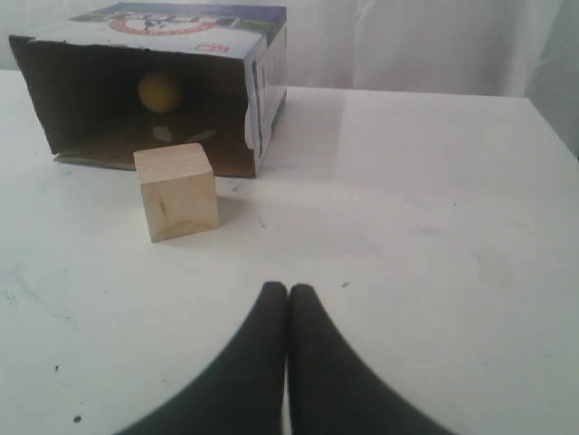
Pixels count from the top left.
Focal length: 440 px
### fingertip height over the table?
The drop is 15.8 centimeters.

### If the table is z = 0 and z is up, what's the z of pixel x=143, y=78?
It's 4.1 centimeters up.

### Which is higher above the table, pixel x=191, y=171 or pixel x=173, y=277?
Pixel x=191, y=171 is higher.

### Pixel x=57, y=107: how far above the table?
It's 5.5 centimeters up.

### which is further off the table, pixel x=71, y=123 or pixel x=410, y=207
It's pixel x=71, y=123.

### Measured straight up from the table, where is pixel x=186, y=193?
It's 4.3 centimeters up.

